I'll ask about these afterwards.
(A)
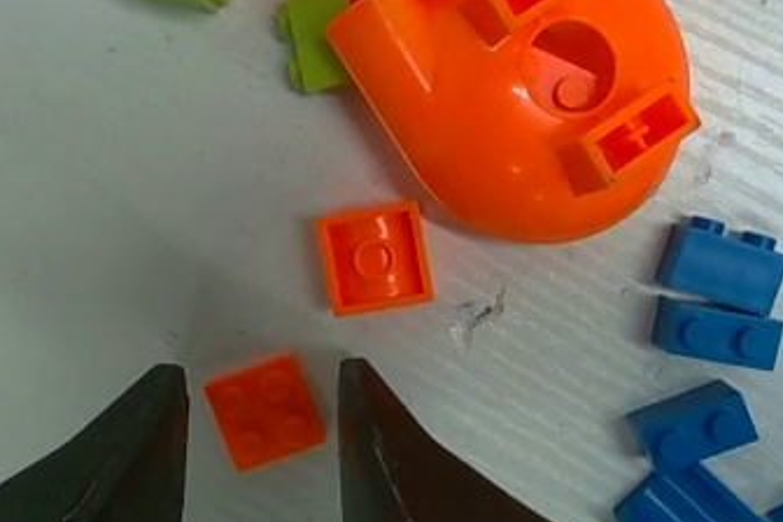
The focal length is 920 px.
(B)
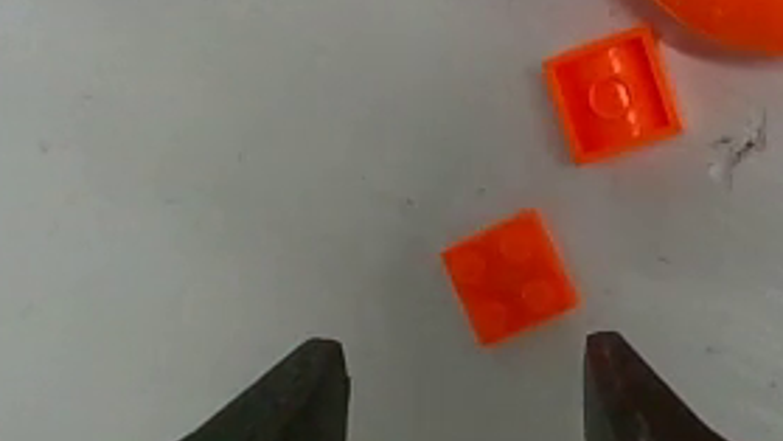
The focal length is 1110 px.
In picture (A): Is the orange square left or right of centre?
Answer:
Left
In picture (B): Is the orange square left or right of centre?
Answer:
Right
